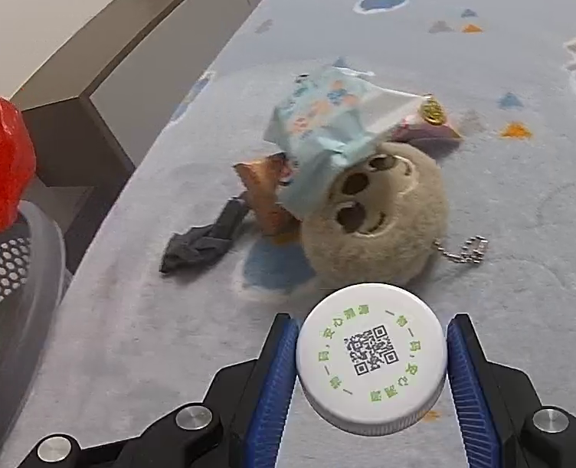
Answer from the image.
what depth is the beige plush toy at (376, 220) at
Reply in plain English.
19.5 centimeters from the camera.

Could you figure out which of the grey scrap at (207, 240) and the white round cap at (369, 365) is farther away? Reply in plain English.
The grey scrap, by depth.

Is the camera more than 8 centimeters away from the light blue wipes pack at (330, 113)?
yes

